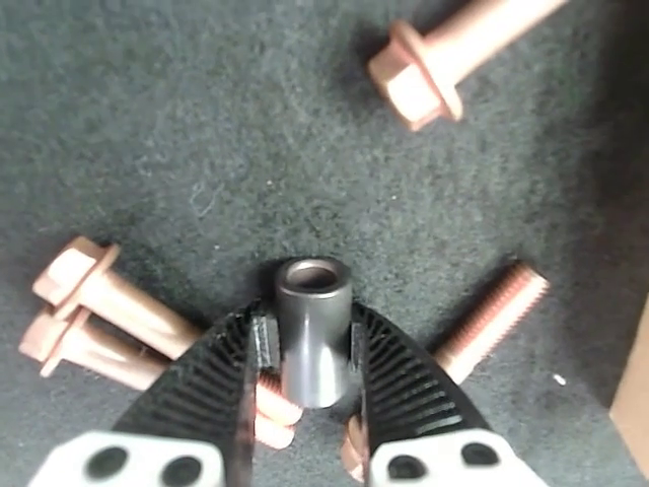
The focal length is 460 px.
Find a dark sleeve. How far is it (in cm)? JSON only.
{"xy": [313, 305], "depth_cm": 11.1}
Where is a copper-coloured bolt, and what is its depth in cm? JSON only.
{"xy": [446, 55], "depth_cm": 9.6}
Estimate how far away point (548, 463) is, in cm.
16.3
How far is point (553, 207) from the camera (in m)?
0.121
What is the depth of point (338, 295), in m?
0.112
